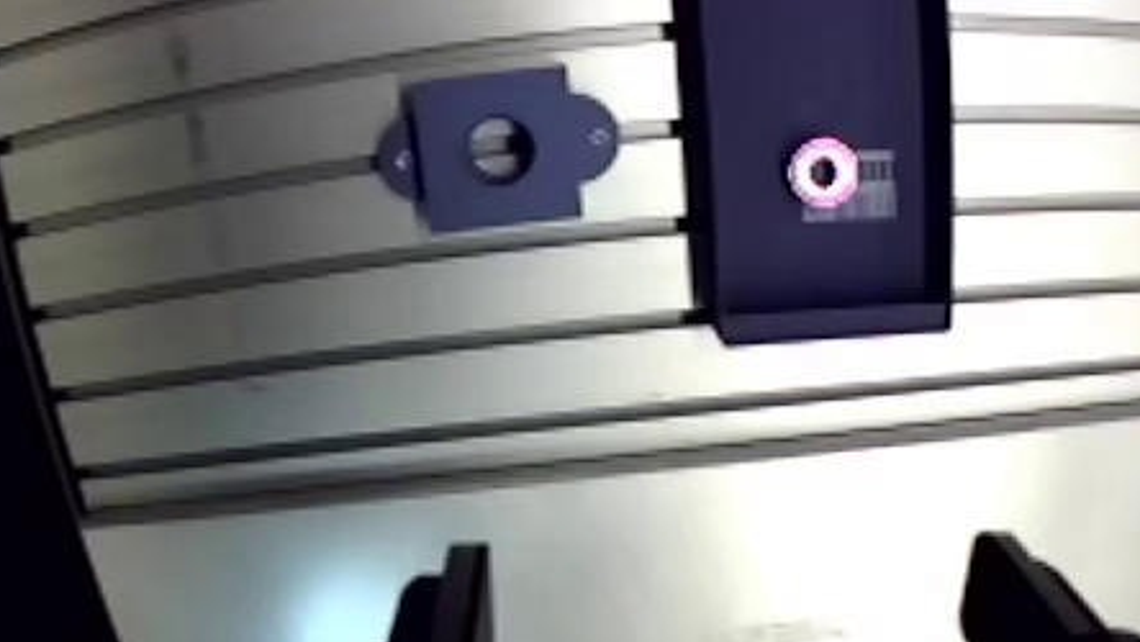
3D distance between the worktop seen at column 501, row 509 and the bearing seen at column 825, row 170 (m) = 0.250
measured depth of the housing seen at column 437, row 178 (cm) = 45.8
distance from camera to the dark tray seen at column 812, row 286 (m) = 0.499
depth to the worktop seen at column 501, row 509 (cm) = 54.1
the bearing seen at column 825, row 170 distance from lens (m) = 0.475
